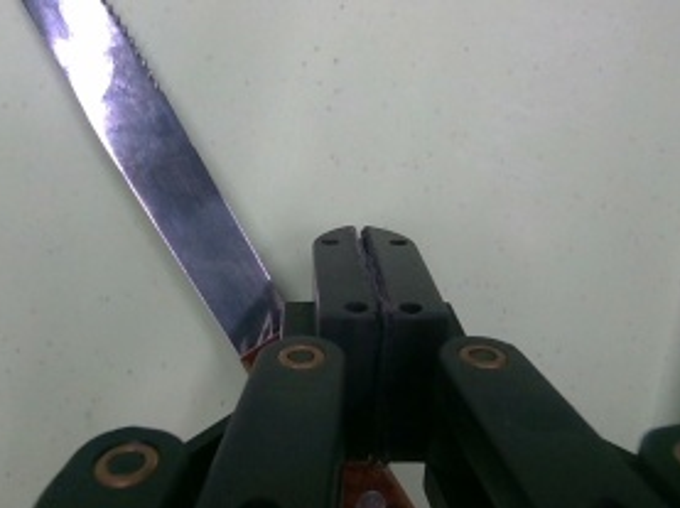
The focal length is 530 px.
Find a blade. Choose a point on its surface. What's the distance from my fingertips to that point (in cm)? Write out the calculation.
Where the fingertips would meet: pixel (347, 271), depth: about 10.8 cm
Blade: pixel (133, 121), depth: about 10.7 cm
Forward = object depth - fingertip depth = 10.7 - 10.8 = -0.1 cm
Right of the fingertips: about -4.3 cm
Down from the fingertips: about -3.0 cm
Straight-line distance = sqrt(forward^2 + right^2 + down^2) = sqrt((-0.1)^2 + (-4.3)^2 + (-3.0)^2) = 5.2 cm
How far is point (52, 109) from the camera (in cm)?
10.5
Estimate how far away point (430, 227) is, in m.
0.116
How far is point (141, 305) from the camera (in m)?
0.106
